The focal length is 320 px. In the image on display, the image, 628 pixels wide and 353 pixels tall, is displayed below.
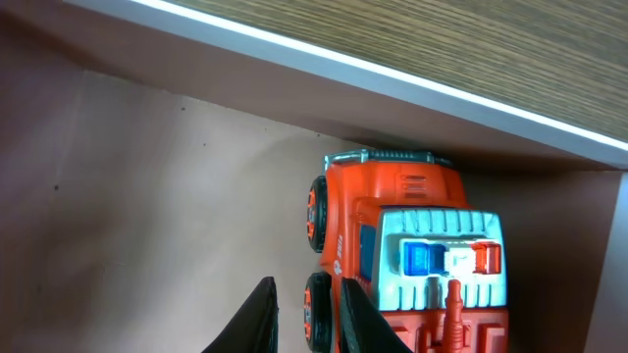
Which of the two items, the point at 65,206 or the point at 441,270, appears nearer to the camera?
the point at 441,270

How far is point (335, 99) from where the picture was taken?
3.71 inches

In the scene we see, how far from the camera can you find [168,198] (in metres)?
0.148

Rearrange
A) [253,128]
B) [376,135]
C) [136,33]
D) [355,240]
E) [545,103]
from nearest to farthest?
[136,33] → [355,240] → [376,135] → [253,128] → [545,103]

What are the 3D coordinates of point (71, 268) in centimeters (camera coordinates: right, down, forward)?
(-10.9, 4.2, 14.3)

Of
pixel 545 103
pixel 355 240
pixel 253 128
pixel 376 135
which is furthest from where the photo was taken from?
pixel 545 103

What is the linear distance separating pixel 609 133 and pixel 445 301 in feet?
0.550

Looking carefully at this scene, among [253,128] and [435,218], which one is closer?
[435,218]

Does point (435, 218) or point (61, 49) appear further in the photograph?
point (61, 49)

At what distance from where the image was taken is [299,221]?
15.4 cm

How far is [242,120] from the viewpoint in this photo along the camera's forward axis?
5.95 inches

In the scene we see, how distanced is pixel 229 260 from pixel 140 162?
0.201 ft

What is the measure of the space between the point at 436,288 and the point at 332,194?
0.154 ft

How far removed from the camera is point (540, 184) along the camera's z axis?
11.7 cm

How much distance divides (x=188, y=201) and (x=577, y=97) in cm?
21.4

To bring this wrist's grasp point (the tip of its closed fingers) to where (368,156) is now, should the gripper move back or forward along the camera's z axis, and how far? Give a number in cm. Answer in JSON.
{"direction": "forward", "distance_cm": 2.4}

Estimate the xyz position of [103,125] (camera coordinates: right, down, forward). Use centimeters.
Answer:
(-9.5, -2.3, 14.4)

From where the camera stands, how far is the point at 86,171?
0.471 ft

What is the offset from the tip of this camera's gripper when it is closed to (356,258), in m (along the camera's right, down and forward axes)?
(0.015, -0.008, 0.010)

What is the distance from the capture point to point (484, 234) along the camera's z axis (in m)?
0.096

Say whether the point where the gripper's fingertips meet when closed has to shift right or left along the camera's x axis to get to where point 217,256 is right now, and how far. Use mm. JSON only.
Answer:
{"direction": "left", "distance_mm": 44}

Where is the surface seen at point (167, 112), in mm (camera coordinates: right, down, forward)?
(-67, -29, 147)

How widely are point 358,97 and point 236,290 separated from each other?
4.34 inches

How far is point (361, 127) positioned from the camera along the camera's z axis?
12.0 cm

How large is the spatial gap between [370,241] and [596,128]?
0.549 ft

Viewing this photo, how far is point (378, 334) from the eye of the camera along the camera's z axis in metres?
0.061

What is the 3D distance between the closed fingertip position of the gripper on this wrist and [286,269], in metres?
0.061
